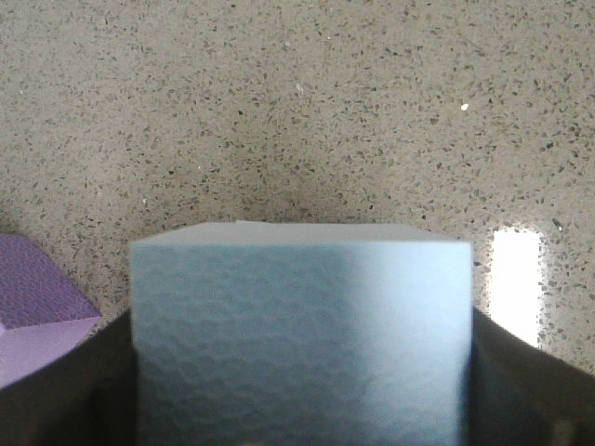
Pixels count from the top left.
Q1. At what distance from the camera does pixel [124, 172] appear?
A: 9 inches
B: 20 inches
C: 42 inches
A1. A

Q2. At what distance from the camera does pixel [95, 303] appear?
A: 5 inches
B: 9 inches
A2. B

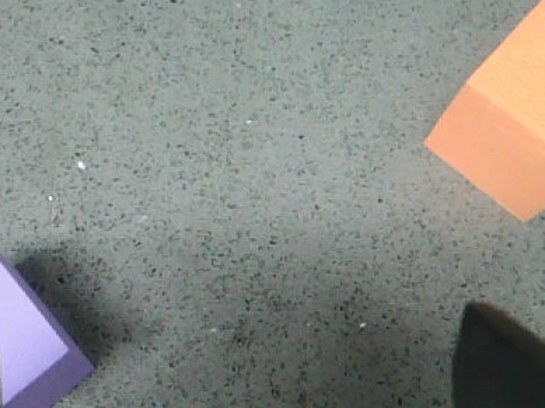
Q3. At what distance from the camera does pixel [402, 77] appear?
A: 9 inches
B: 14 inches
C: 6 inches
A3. B

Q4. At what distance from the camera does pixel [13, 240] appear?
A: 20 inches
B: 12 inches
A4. B

